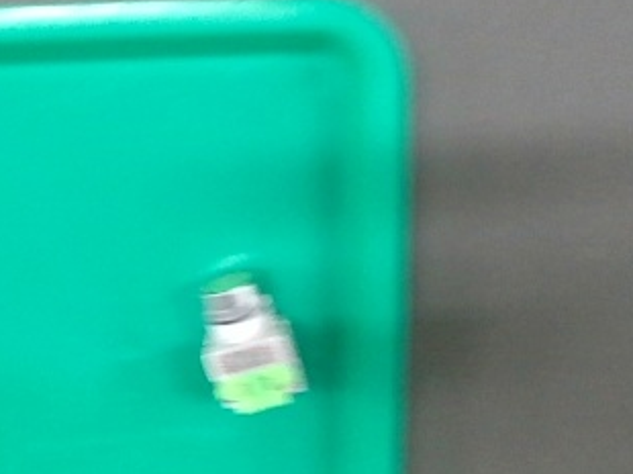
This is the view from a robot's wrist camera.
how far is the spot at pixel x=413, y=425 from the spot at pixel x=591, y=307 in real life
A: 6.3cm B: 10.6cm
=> B: 10.6cm
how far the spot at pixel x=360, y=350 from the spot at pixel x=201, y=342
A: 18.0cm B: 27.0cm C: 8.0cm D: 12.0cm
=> C: 8.0cm
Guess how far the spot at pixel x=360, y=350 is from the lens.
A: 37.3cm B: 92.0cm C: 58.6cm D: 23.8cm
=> A: 37.3cm
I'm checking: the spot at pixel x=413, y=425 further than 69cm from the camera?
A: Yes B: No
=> B: No
